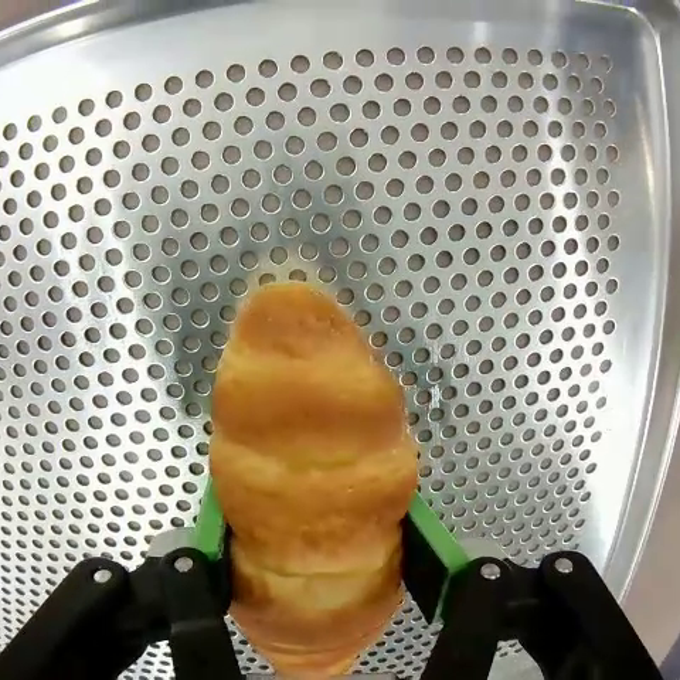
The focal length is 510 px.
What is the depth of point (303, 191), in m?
0.13
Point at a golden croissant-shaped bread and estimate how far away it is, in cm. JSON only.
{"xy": [312, 446], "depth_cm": 10.6}
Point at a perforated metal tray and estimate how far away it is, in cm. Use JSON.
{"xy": [476, 169], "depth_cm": 12.8}
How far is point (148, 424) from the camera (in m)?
0.15
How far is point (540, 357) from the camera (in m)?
0.15
